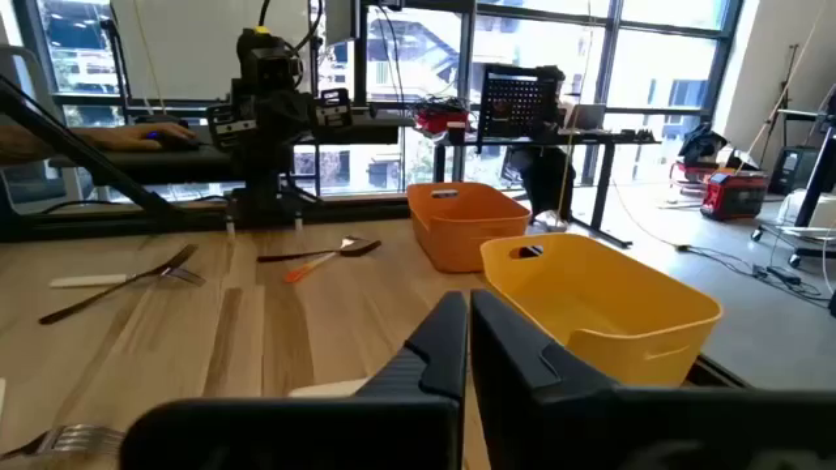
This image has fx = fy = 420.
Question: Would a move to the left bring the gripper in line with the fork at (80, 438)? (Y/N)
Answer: Y

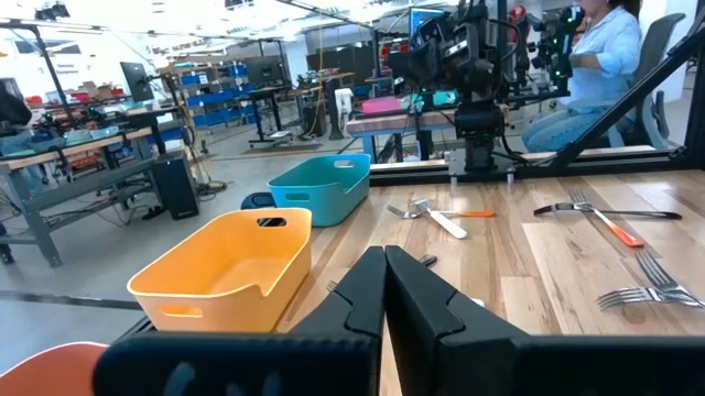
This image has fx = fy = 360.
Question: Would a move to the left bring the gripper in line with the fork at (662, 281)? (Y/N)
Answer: N

